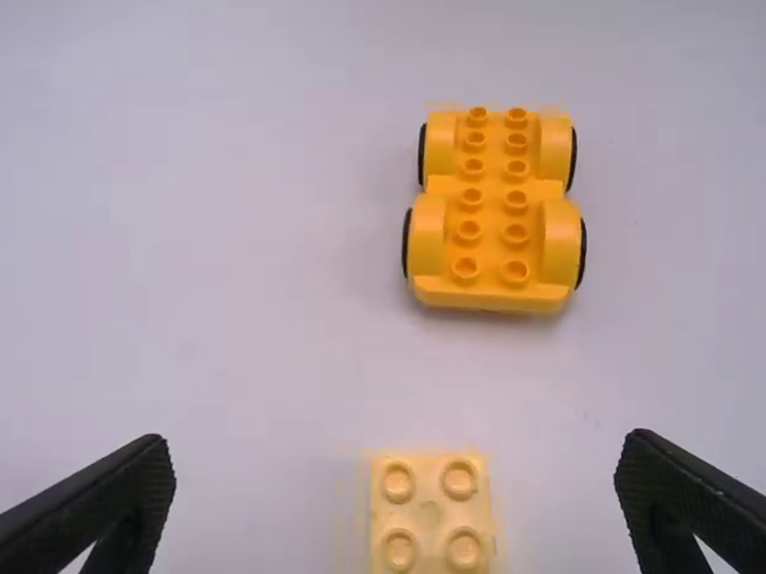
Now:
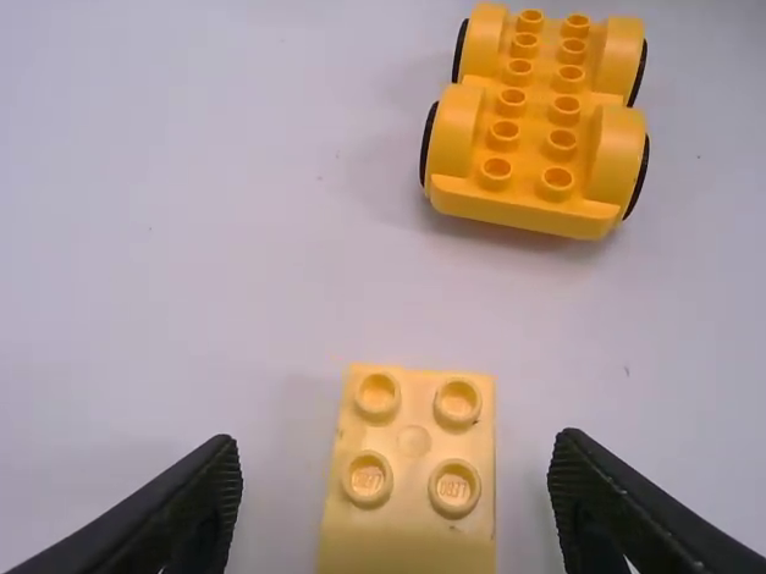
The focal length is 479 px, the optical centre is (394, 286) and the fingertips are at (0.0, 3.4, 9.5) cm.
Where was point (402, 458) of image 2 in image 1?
[422, 530]
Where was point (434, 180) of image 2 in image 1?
[416, 280]
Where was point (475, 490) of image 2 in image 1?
[480, 549]
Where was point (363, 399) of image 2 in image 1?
[386, 486]
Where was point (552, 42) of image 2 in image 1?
[498, 137]
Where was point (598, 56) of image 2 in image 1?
[537, 147]
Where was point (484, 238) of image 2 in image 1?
[462, 317]
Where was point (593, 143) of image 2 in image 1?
[541, 233]
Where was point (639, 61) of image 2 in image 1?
[571, 147]
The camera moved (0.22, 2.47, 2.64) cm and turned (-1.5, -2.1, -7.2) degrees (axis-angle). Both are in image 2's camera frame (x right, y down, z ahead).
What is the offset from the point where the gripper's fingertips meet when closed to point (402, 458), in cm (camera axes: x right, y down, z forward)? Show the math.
Match in image 1: (422, 530)
Lens distortion: small
Without the rotation = (422, 530) rotated by (1.5, 2.1, 7.2) degrees = (409, 517)
Shift in y = 517 − 458 = 59 px
Pixels from centre = 517 − 286 = 231 px
Depth = (focal length × move down − pixels from centre × move ahead) ÷ shift = (479 × 2.47 − 231 × 2.64) ÷ 59 = (1183.13 − 609.84) ÷ 59 = 573.29 ÷ 59 = 9.7 cm
Right of the camera = (x − centre x) × depth ÷ focal length = (402 − 394) × 9.7 ÷ 479 = 0.2 cm
Down from the camera = (y − centre y) × depth ÷ focal length = (458 − 286) × 9.7 ÷ 479 = 3.5 cm
From the fingertips = (right, down, depth) − fingertips = (0.2, 3.5, 9.7) − (0.0, 3.4, 9.5) = (0.2, 0.1, 0.2) cm
Between the fingers? yes
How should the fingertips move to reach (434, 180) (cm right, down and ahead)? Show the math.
Match in image 1: (416, 280)
Lens distortion: small
Without the rotation = (416, 280) rotated by (1.5, 2.1, 7.2) degrees = (435, 271)
Shift in y = 271 − 180 = 91 px
Pixels from centre = 271 − 286 = -15 px
Depth = (focal length × move down − pixels from centre × move ahead) ÷ shift = (479 × 2.47 − (-15) × 2.64) ÷ 91 = (1183.13 − (-39.6)) ÷ 91 = 1222.73 ÷ 91 = 13.4 cm
Right of the camera = (x − centre x) × depth ÷ focal length = (434 − 394) × 13.4 ÷ 479 = 1.1 cm
Down from the camera = (y − centre y) × depth ÷ focal length = (180 − 286) × 13.4 ÷ 479 = -3.0 cm
From the fingertips = (right, down, depth) − fingertips = (1.1, -3.0, 13.4) − (0.0, 3.4, 9.5) = (1.1, -6.4, 3.9) cm
Between the fingers? no
